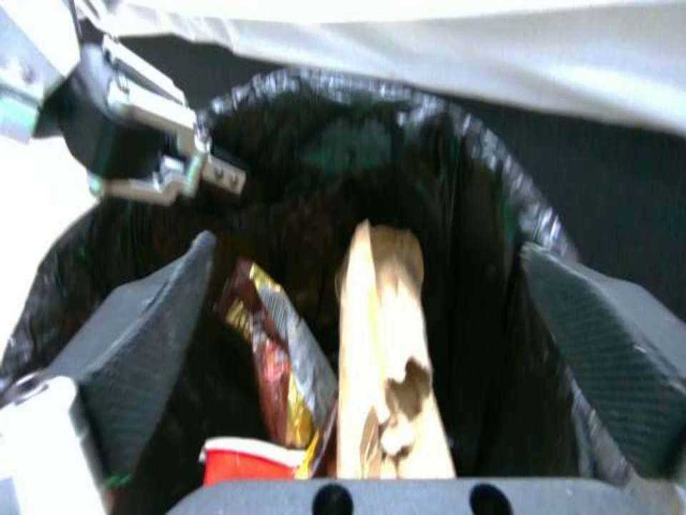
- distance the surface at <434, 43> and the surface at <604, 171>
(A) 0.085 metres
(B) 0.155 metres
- (B) 0.155 metres
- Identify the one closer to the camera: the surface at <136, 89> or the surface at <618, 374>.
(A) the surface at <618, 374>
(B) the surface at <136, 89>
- (A) the surface at <618, 374>
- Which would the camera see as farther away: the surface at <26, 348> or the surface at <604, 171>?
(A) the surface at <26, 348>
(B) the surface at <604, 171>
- (B) the surface at <604, 171>
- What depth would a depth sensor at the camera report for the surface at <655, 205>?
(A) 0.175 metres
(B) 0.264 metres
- (B) 0.264 metres
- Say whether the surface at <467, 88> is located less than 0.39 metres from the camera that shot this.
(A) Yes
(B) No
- (A) Yes
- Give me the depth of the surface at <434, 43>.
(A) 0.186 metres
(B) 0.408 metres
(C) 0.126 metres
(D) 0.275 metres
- (D) 0.275 metres
